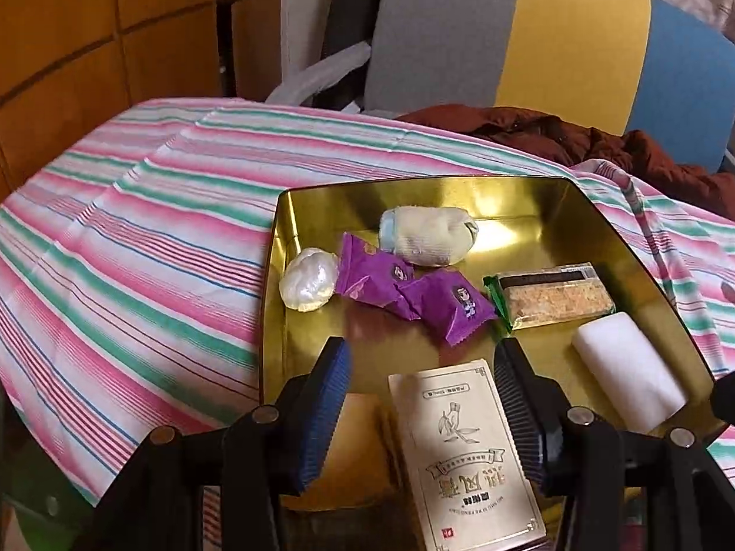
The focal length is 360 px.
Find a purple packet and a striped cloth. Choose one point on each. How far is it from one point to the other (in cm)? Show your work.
Purple packet: pixel (451, 306), depth ≈ 23.9 cm
Striped cloth: pixel (121, 269), depth ≈ 25.9 cm
Difference in the image plane ≈ 31.0 cm
Depth difference = 25.9 − 23.9 = 2.0 cm
Total distance = √(difference in the image plane² + depth difference²) = √(31.0² + 2.0²) = 31.1 cm
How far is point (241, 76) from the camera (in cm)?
106.1
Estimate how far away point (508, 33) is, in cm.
82.6
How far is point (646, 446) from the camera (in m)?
0.062
